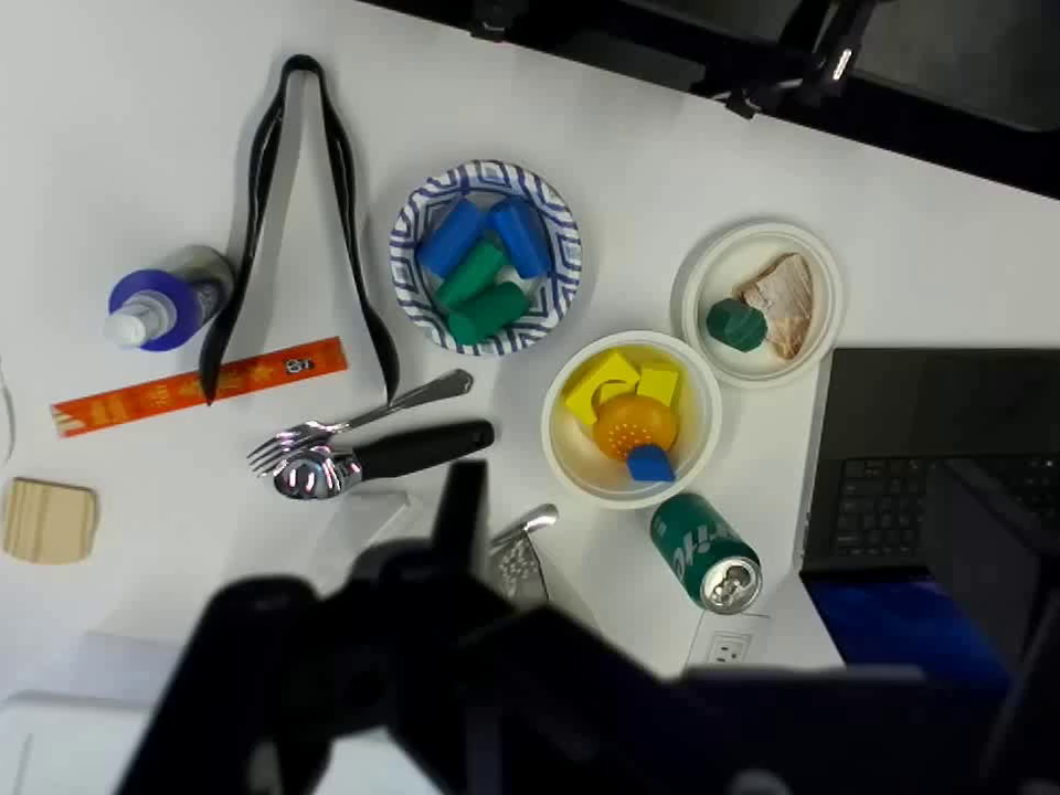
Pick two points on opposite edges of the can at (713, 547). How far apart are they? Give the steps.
Real span ≈ 6.3 cm
Opposite edges: (678, 580), (733, 529)
Span in the image = √((733 − 678)² + (580 − 529)²) = 75 px
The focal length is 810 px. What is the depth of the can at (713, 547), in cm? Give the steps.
Distance from the camera = focal length × real span / span in the image = 810 × 6.3 / 75 = 68.0 cm
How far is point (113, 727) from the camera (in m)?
0.579
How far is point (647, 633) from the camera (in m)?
0.803
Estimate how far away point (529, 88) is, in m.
0.634
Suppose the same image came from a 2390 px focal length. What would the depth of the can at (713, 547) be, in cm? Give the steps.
Distance from the camera = focal length × real span / span in the image = 2390 × 6.3 / 75 = 200.8 cm
